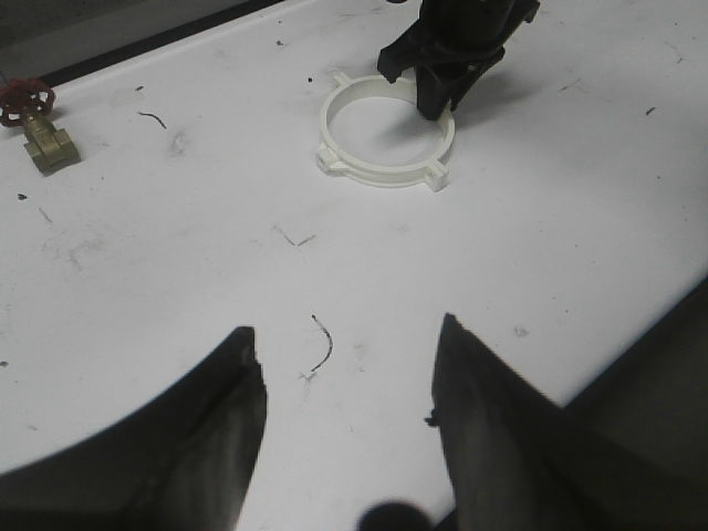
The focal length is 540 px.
<question>Depth of the surface at [552, 120] minus depth of the surface at [511, 276]?</question>
<answer>10.1 cm.</answer>
<question>Depth of the surface at [159, 166] minus depth of the surface at [333, 341]?</question>
<answer>8.3 cm.</answer>
<question>What's the range from the camera to the surface at [368, 342]?</question>
<answer>38.1 cm.</answer>
